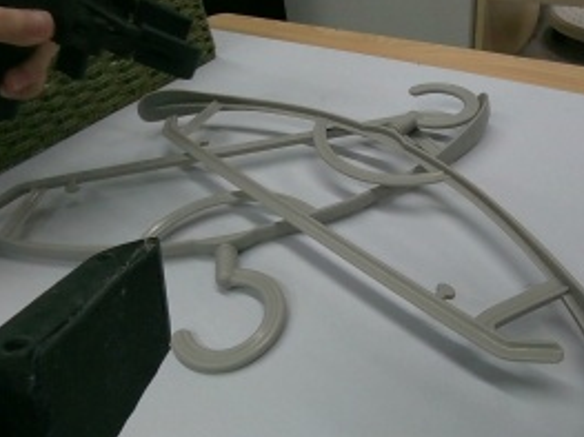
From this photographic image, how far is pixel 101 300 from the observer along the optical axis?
7.5cm

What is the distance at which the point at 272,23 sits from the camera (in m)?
0.655

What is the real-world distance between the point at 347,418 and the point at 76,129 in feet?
1.268

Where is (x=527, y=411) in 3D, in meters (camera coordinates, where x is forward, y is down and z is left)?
(0.199, 0.085, -0.103)

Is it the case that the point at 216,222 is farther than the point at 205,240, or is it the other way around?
the point at 216,222

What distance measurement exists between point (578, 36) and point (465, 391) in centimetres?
183.3

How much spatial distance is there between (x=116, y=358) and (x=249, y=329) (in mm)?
188

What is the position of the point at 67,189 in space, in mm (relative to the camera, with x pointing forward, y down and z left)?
(382, -21, 167)

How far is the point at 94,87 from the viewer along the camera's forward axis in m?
0.475

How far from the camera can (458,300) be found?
9.85 inches

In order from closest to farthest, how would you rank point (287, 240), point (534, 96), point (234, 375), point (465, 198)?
point (234, 375), point (465, 198), point (287, 240), point (534, 96)

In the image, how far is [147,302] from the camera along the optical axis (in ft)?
0.286

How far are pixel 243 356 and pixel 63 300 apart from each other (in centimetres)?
18.4

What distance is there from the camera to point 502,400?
0.674ft

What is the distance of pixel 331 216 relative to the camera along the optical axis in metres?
0.314

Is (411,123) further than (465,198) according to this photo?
Yes

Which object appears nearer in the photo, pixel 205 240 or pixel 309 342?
pixel 309 342

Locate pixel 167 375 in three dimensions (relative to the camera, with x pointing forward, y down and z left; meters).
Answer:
(0.251, 0.080, 0.062)

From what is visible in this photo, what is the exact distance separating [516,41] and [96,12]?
174.9cm

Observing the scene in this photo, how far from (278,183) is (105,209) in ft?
0.425

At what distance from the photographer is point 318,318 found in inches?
10.24

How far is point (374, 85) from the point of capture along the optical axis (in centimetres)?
44.9

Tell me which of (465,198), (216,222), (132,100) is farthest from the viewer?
(132,100)
